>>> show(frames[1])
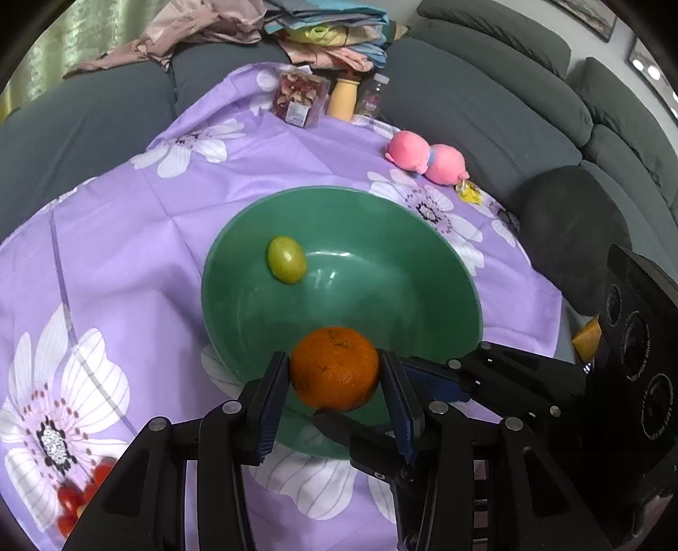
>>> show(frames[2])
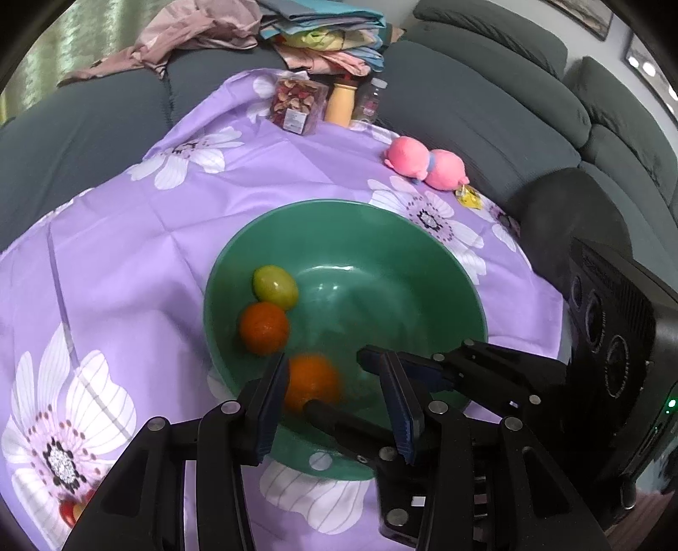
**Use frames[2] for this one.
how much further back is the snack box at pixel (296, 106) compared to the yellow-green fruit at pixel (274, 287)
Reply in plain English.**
Something like 8.1 inches.

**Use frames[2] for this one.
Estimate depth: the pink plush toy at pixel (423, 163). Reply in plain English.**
The depth is 17.6 inches.

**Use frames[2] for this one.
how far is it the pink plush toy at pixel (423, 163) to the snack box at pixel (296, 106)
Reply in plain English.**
Around 10.9 inches, point to point.

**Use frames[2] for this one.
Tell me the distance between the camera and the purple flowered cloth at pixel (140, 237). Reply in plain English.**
That's 9.2 inches.

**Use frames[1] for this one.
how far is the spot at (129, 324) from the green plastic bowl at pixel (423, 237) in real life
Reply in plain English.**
10.5 inches

